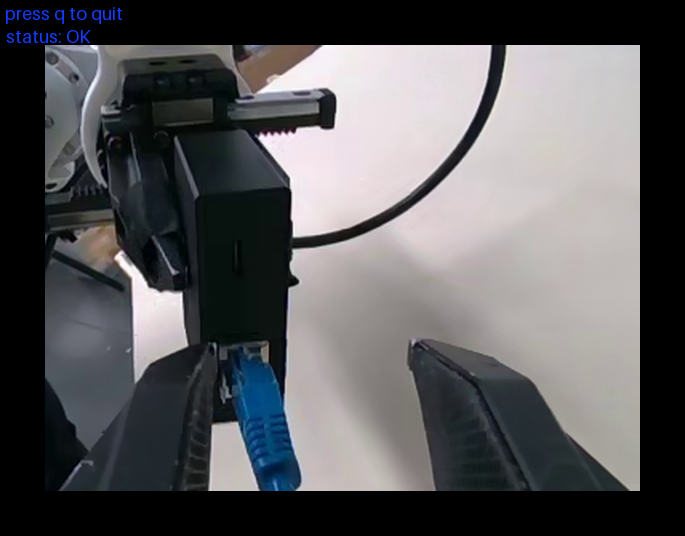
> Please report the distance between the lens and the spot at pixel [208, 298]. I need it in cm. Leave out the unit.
12.8
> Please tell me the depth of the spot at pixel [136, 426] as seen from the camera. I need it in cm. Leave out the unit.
6.8
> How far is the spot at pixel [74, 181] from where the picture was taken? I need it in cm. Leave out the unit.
27.0
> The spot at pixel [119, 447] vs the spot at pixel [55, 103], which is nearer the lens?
spot at pixel [119, 447]
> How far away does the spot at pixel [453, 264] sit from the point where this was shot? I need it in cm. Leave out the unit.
31.9
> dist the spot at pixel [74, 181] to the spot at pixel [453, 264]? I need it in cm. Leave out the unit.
18.3
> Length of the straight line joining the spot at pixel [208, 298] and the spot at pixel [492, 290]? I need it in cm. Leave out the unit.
19.3
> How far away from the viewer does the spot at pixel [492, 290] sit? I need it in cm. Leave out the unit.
29.6
